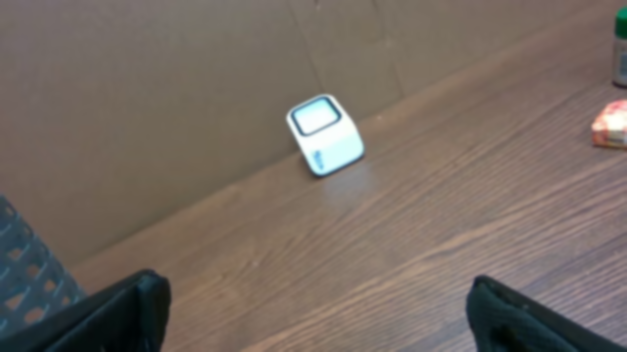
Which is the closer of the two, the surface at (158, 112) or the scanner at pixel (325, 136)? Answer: The scanner at pixel (325, 136)
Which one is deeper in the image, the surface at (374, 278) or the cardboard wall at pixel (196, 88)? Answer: The cardboard wall at pixel (196, 88)
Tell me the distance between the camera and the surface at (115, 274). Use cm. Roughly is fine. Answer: About 51cm
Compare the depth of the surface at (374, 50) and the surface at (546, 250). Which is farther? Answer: The surface at (374, 50)
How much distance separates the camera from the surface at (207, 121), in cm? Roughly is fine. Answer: About 58cm
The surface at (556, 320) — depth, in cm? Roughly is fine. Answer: About 7cm
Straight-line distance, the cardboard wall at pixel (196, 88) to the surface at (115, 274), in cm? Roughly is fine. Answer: About 34cm
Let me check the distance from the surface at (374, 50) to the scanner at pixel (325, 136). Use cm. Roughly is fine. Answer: About 23cm
